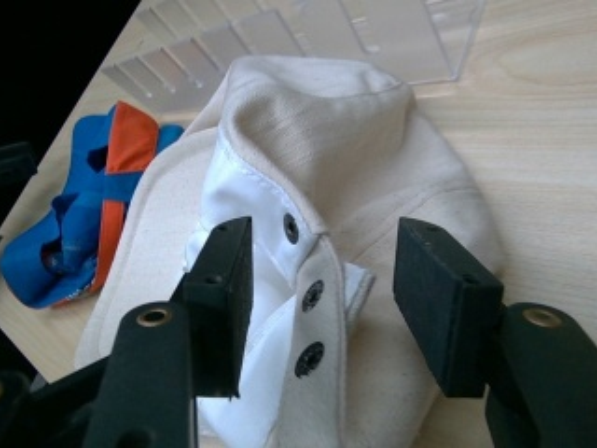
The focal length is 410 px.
more distant: point (144,124) or point (469,43): point (144,124)
depth of point (581,355) (cm): 6
point (581,355) distance from point (469,43) (cm): 20
sensor-to-point (409,122) distance (cm): 19
point-to-point distance point (25,236)–point (144,124) (cm): 16
